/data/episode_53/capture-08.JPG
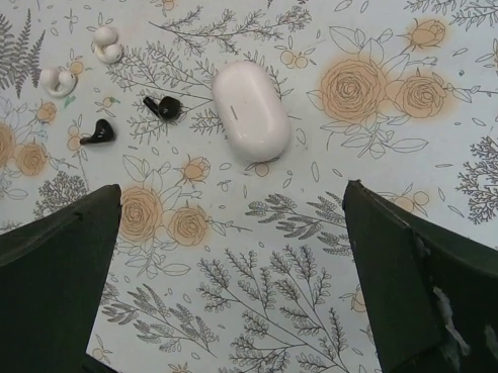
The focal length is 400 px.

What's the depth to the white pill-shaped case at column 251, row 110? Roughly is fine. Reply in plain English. The distance between the lens and the white pill-shaped case at column 251, row 110 is 25 cm.
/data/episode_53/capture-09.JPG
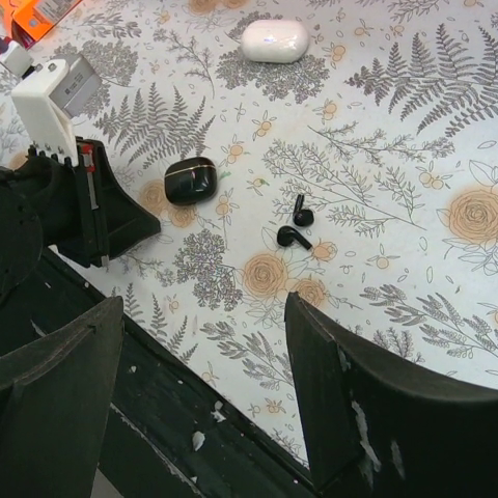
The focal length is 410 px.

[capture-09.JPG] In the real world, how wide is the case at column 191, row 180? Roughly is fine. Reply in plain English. In reality, the case at column 191, row 180 is 5 cm wide.
